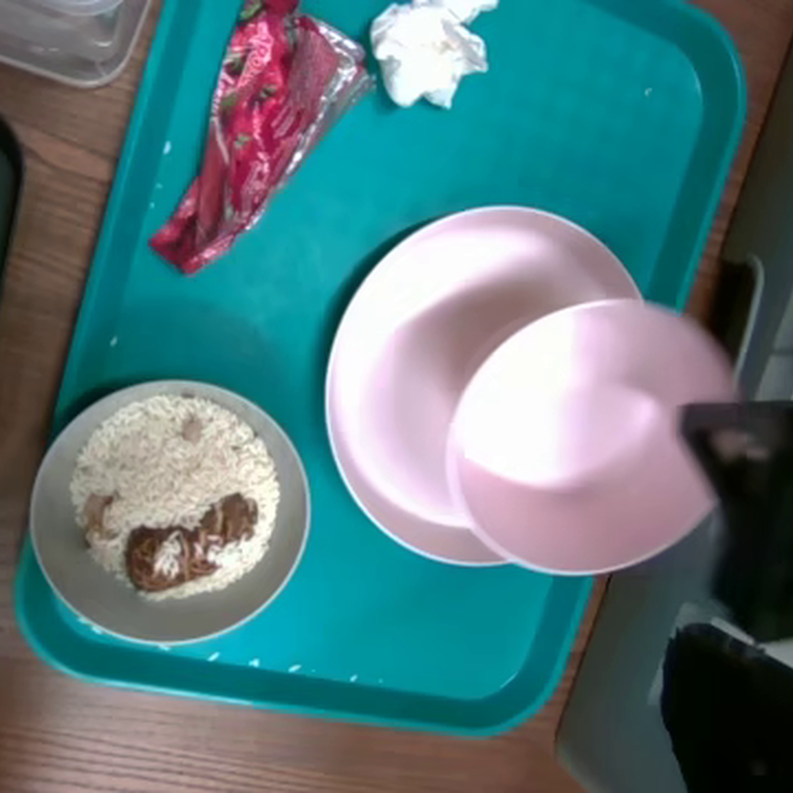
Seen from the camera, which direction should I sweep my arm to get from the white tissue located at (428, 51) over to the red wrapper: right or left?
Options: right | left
left
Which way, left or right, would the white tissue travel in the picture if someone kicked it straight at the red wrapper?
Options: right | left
left
